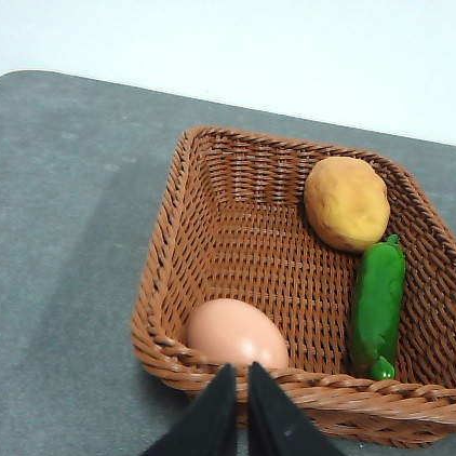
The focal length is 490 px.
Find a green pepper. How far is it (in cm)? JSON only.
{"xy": [375, 321], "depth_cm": 28.8}
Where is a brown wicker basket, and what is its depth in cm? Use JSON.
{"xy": [232, 237], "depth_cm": 38.9}
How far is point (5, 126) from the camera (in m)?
0.50
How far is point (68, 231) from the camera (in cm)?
36.8
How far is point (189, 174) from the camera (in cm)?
34.7
